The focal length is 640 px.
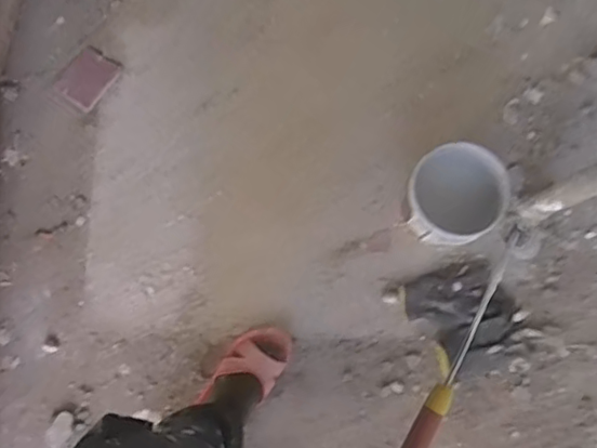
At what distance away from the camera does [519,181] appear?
4.494 ft

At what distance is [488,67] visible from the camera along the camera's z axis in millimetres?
1433

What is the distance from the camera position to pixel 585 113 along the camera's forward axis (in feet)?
4.630

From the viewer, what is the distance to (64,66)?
57.31 inches

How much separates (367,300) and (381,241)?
129mm

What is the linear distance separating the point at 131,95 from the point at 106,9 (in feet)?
0.726

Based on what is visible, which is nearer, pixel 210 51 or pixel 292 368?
pixel 292 368

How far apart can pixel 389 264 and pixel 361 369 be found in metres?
0.226

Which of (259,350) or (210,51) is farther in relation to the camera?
(210,51)

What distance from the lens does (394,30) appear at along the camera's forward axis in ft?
4.781

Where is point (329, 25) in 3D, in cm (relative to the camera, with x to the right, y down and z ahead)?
(7.1, -45.7, 147.0)

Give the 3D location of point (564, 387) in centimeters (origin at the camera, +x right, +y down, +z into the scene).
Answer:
(54.8, 33.8, 131.8)

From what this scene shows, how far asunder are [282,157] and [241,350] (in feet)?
1.395

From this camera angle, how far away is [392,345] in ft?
4.327

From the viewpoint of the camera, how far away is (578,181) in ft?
3.571

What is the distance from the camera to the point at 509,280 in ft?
4.331

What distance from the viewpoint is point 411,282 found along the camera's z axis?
134.1cm

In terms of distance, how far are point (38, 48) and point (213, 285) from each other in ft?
2.248

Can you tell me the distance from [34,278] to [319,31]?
0.832 metres

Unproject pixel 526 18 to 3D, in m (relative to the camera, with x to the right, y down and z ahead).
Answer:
(0.518, -0.466, 1.452)
